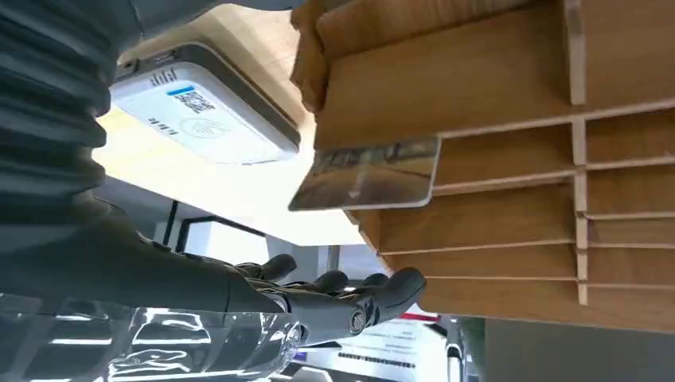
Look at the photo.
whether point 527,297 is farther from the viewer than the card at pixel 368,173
Yes

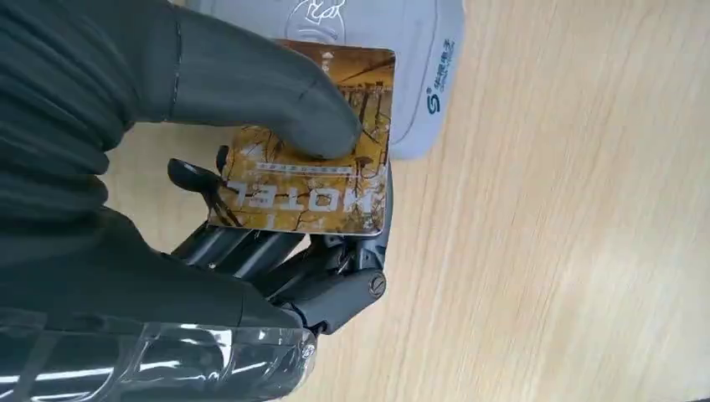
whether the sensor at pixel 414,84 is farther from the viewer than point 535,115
No

